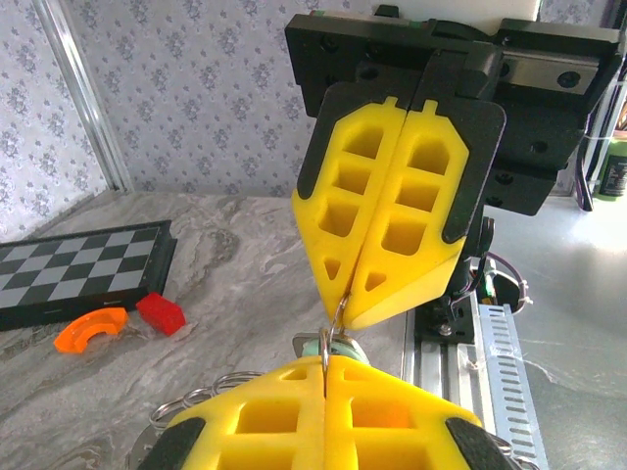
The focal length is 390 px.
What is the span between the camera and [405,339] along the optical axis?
0.46 metres

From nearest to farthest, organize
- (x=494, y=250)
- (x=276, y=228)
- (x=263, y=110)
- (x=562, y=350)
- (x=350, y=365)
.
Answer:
1. (x=350, y=365)
2. (x=562, y=350)
3. (x=494, y=250)
4. (x=276, y=228)
5. (x=263, y=110)

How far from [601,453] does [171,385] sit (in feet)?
1.40

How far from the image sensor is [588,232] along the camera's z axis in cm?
61.2

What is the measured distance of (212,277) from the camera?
1.941 ft

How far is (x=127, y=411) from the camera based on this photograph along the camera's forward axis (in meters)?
0.41

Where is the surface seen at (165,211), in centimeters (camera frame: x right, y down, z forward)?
(-31.5, -5.1, 78.8)

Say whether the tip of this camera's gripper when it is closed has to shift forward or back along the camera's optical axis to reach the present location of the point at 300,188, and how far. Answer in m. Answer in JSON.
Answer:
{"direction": "forward", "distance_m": 0.024}

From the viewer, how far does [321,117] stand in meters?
0.12

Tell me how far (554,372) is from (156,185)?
2.974ft

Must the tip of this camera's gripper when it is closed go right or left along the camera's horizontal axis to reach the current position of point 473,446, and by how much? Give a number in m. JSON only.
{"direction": "right", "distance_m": 0.022}

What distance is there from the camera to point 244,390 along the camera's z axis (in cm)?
7.3

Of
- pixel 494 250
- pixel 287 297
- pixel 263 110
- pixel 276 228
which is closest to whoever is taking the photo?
pixel 287 297

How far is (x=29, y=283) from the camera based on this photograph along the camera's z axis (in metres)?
0.54

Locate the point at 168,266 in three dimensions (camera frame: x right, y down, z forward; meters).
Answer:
(-0.240, 0.050, 0.612)

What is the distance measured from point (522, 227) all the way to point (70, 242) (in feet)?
2.48

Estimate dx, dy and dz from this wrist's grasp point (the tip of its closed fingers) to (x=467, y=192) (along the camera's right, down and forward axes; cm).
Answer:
(3.9, -4.7, 1.1)

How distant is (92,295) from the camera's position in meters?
0.51

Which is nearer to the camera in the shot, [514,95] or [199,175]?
[514,95]

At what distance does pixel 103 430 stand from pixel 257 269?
285 millimetres

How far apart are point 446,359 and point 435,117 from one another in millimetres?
385

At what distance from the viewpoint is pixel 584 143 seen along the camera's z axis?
0.66m

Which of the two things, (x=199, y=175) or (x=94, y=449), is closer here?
(x=94, y=449)

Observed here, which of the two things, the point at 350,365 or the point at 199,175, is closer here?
the point at 350,365

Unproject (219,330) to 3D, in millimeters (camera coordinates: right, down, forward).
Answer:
(-128, 123, 498)

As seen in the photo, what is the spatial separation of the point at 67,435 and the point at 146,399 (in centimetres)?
7.9

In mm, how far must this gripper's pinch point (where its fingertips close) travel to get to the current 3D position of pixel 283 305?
441
